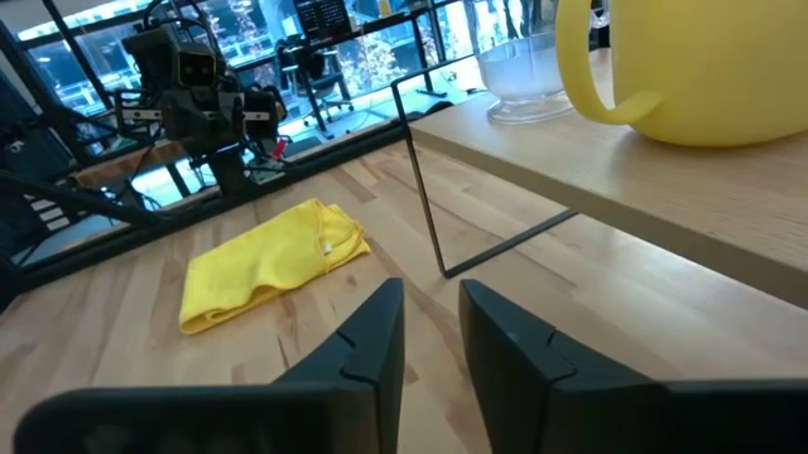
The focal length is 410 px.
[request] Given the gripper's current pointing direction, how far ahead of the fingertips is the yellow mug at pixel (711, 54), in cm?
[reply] roughly 5.0cm
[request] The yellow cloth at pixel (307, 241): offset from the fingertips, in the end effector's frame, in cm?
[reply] 12.5cm left, 13.4cm down, 35.6cm forward
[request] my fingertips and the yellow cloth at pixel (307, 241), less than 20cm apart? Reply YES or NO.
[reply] NO
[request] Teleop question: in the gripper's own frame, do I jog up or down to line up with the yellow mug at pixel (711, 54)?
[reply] up
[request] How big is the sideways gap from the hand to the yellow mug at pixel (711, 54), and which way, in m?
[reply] 0.092m right
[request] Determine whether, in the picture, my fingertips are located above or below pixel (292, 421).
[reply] above
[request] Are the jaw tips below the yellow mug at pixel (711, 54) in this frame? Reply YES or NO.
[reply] YES
